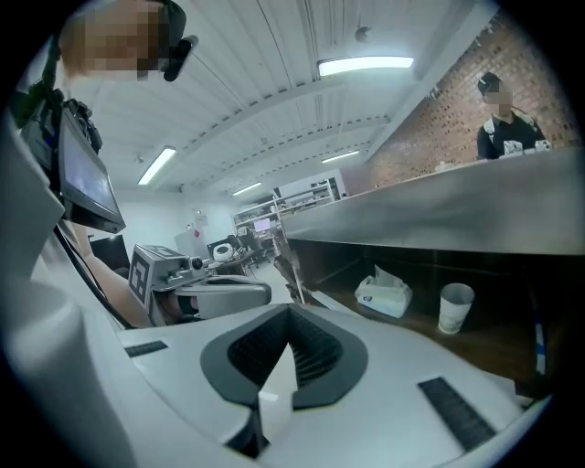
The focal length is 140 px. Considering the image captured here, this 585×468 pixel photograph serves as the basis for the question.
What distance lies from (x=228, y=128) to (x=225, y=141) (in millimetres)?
490

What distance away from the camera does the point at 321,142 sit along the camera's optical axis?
297.7 cm

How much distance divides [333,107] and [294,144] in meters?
1.140

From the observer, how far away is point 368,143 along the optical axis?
3.324 meters

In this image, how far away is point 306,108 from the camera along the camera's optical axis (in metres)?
1.812

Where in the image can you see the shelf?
(483,334)

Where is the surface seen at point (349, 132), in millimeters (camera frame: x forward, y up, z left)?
(2576, 2251, -1272)

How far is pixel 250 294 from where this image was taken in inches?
5.03

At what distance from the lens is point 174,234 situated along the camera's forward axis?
2.681 m

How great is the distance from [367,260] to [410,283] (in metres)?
0.291

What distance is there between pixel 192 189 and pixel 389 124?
5130 millimetres

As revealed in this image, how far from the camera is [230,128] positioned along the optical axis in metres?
1.685

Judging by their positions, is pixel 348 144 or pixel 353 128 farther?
pixel 348 144

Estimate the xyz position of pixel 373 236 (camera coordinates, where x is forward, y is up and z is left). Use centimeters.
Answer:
(18.3, -0.6, -11.6)

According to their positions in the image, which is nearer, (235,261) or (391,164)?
(235,261)

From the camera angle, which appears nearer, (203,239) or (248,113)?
(248,113)

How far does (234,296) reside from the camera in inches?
4.96

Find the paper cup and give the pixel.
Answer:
(454,308)

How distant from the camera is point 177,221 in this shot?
2817 mm
